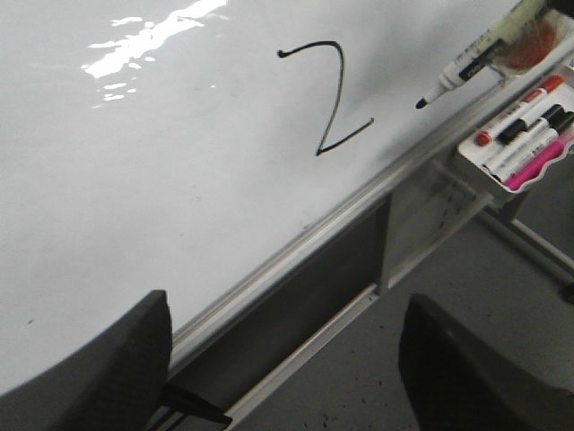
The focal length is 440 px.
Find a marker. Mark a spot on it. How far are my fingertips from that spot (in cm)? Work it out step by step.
Where the fingertips would meet: at (286, 323), depth: about 11.6 cm
Marker: at (507, 30), depth: about 22.9 cm
Forward = object depth - fingertip depth = 22.9 - 11.6 = 11.3 cm
Right of the fingertips: about 11.3 cm
Down from the fingertips: about -11.8 cm
Total distance = sqrt(forward^2 + right^2 + down^2) = sqrt(11.3^2 + 11.3^2 + (-11.8)^2) = 19.9 cm
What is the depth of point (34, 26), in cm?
22.3
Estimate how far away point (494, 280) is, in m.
1.148
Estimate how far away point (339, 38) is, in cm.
30.2
